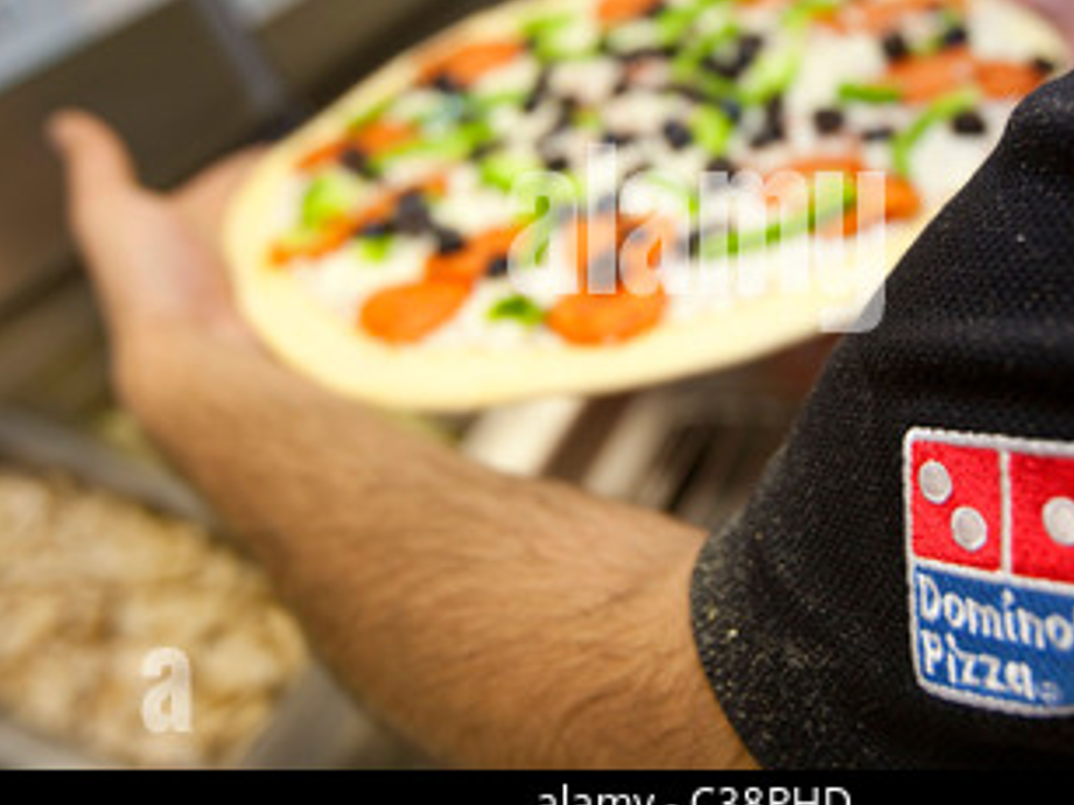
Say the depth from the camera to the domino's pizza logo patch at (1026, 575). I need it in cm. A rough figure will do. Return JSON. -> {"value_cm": 20}
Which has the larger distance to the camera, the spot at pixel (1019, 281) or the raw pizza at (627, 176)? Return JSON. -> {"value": "raw pizza at (627, 176)"}
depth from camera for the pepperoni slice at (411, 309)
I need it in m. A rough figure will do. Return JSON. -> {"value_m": 0.44}
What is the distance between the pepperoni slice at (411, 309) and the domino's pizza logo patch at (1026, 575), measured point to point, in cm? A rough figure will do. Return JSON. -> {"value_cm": 29}
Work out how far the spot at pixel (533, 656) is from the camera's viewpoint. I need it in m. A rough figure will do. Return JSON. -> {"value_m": 0.30}
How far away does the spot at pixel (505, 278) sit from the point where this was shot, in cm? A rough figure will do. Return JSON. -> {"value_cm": 45}
